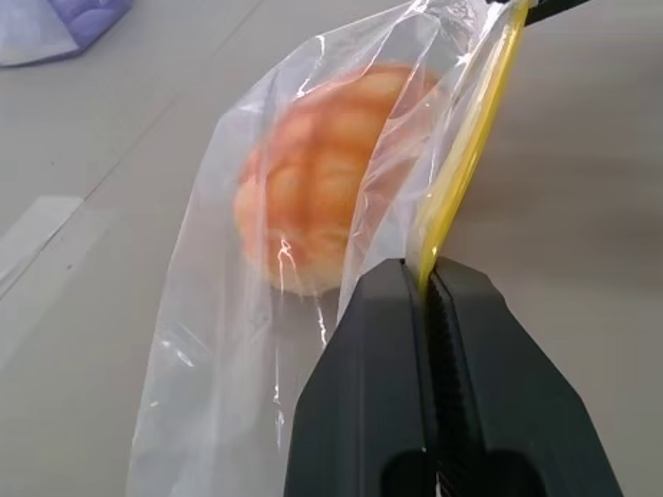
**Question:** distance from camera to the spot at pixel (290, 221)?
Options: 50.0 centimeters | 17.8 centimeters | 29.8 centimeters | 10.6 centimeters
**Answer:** 17.8 centimeters

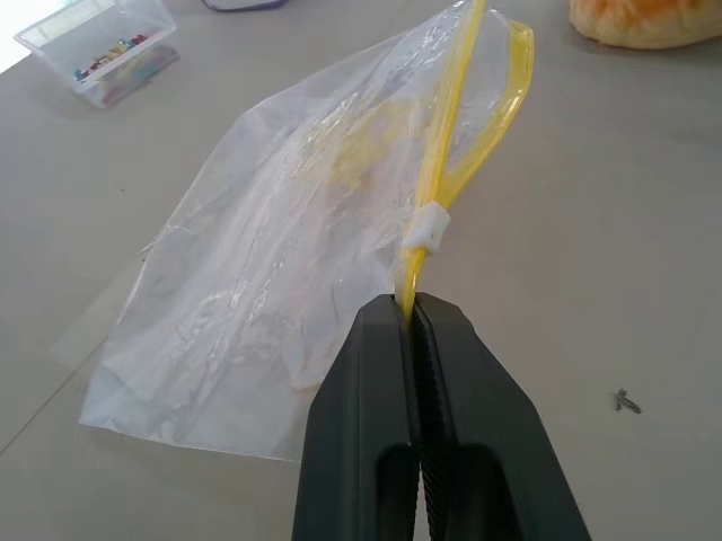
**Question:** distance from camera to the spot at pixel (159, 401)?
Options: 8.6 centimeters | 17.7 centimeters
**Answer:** 17.7 centimeters

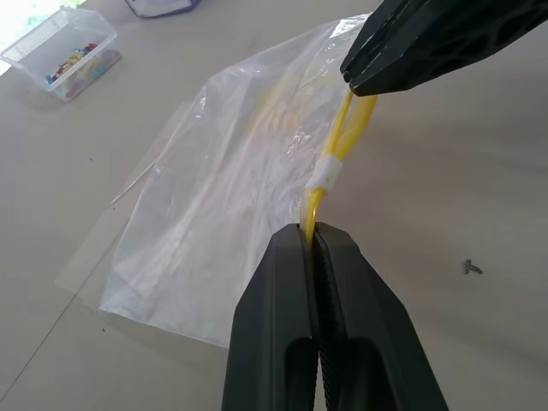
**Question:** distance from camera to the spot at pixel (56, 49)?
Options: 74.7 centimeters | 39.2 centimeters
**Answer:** 39.2 centimeters

